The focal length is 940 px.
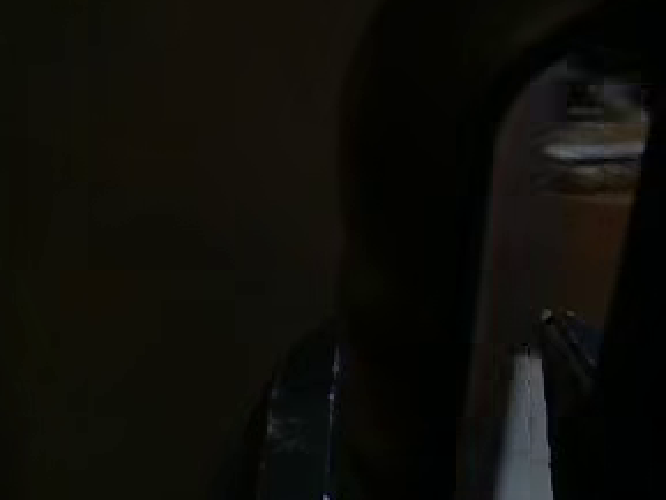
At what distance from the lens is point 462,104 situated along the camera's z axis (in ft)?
0.200

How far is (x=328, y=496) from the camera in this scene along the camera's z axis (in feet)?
0.240

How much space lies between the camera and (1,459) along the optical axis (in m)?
0.991

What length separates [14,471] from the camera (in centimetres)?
99.3
